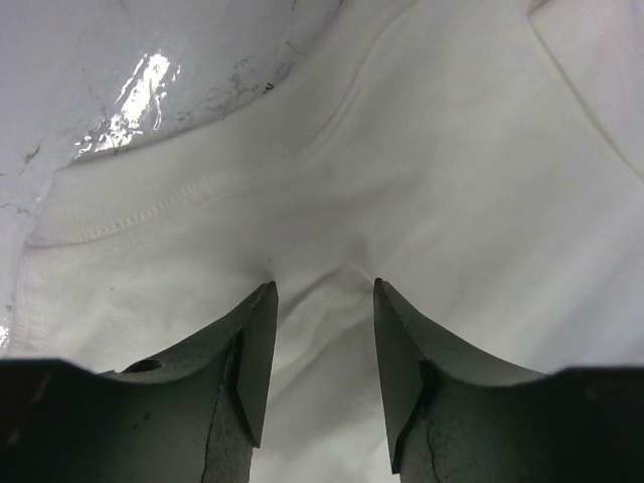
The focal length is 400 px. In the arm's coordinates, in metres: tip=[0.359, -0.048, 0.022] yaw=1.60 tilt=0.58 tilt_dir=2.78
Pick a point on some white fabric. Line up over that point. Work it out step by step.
White fabric: at (430, 156)
Where the gripper would land: (316, 279)
Error right in the image ~ 0.044 m
Error up in the image ~ 0.048 m
Image right, in the arm's axes = (cos(yaw), sin(yaw)) = (cos(1.60), sin(1.60)) = (-0.029, 1.000)
Image up, in the arm's axes = (-sin(yaw), cos(yaw)) = (-1.000, -0.029)
Move = error right * image right + error up * image up = 0.044 * (-0.029, 1.000) + 0.048 * (-1.000, -0.029) = (-0.049, 0.043) m
New position = tip + move = (0.359, -0.048) + (-0.049, 0.043) = (0.310, -0.005) m
Distance to move = sqrt((-0.049)**2 + 0.043**2) = 0.065 m
Already lined up (within 0.02 m)? 0.065 >= 0.02, so no
